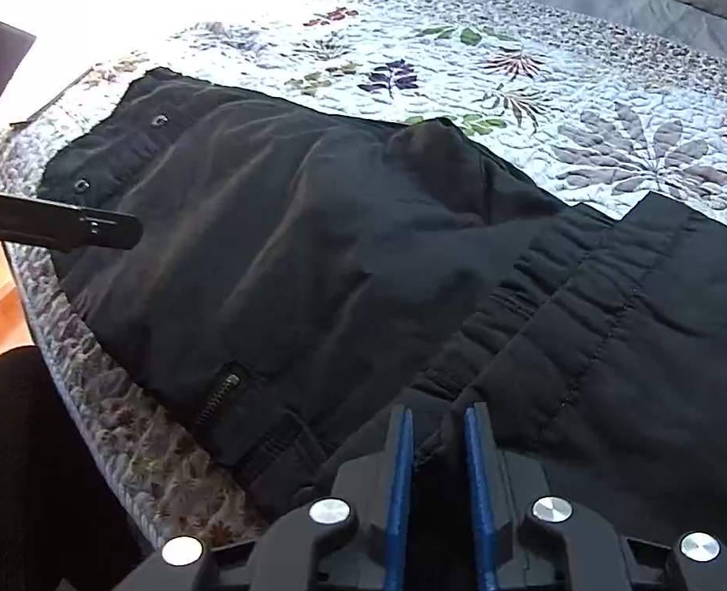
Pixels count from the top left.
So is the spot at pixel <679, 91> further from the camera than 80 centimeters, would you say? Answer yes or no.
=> no
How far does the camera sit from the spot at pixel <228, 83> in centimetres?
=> 51.7
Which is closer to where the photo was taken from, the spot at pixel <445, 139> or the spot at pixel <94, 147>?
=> spot at pixel <445, 139>
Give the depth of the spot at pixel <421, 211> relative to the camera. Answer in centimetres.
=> 25.5
